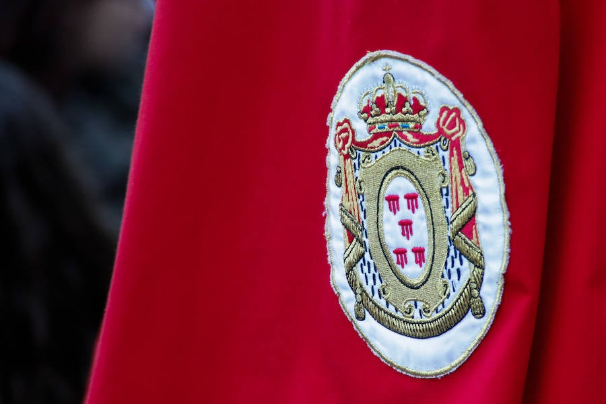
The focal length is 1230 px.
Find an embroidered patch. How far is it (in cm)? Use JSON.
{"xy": [415, 215], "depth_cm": 52.6}
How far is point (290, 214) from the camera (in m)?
0.579
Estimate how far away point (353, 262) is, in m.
0.543
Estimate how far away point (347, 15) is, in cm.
53.6
